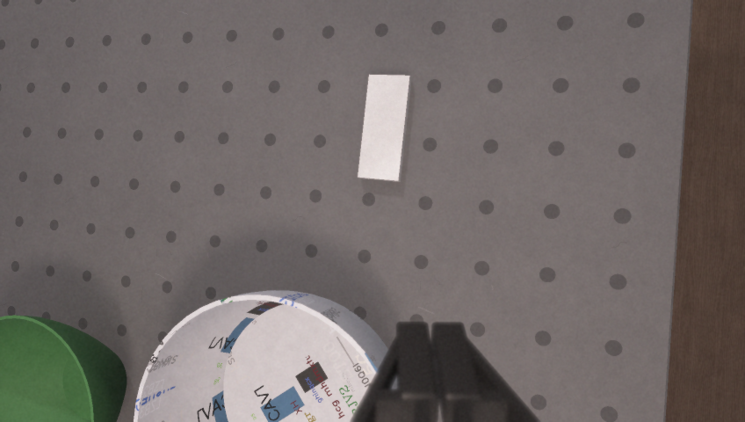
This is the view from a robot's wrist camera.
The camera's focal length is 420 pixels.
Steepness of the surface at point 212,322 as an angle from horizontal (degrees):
81 degrees
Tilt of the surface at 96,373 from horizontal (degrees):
70 degrees
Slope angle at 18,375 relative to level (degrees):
56 degrees
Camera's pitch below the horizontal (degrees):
76 degrees
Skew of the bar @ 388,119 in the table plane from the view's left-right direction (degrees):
84 degrees
